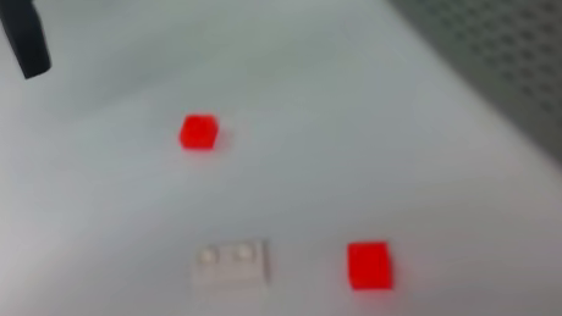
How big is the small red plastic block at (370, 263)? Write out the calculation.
True size ≈ 1.9 cm
Opposite edges: (370, 242), (370, 289)
Size in pixels = 289 − 242 = 47 px
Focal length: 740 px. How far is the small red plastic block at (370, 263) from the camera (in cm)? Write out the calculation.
Distance = focal length × true size / size in pixels = 740 × 1.9 / 47 = 29.9 cm
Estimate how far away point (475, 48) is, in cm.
31.0
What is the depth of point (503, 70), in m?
0.296
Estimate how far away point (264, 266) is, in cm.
30.9
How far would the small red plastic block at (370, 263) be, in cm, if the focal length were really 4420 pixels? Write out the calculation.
Distance = focal length × true size / size in pixels = 4420 × 1.9 / 47 = 178.7 cm
